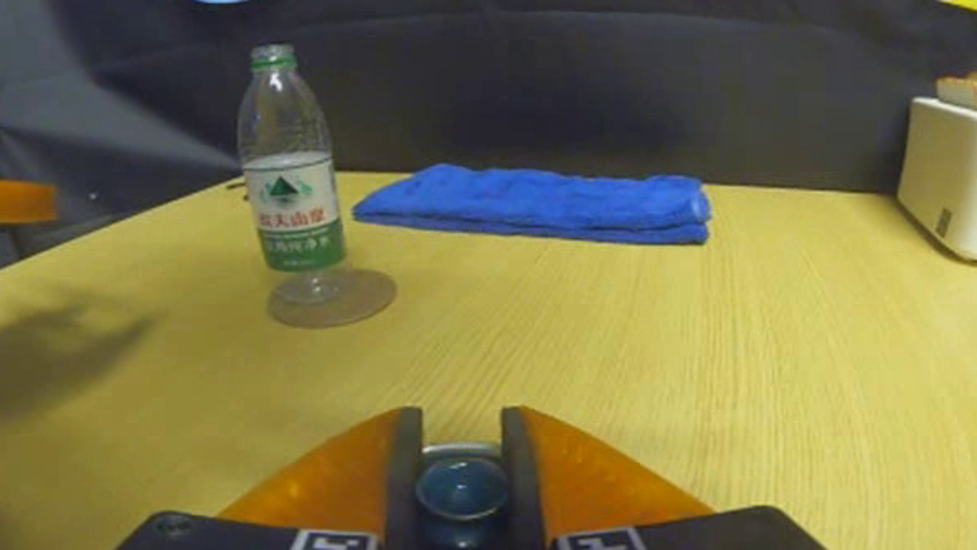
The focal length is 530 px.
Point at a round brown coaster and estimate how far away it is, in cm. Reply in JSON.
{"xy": [363, 288], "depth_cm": 43.3}
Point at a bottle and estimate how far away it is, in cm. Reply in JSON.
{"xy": [283, 134], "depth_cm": 34.7}
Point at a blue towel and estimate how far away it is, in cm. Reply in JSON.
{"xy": [459, 200], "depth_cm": 59.0}
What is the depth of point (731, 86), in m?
0.548
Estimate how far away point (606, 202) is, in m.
0.541
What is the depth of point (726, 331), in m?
0.320
